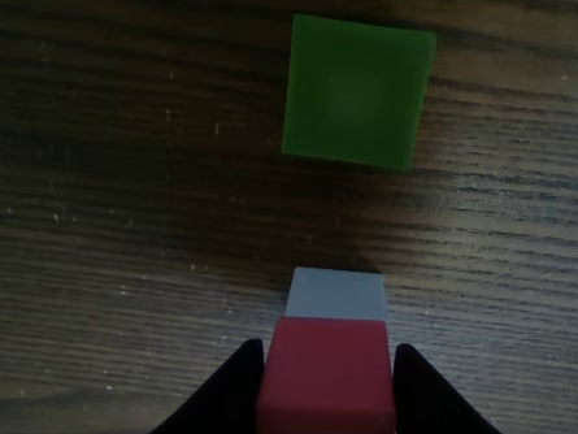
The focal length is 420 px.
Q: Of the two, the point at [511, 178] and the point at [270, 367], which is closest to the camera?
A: the point at [270, 367]
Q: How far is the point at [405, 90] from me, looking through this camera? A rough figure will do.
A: 8 cm
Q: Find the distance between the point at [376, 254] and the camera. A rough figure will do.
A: 12 cm
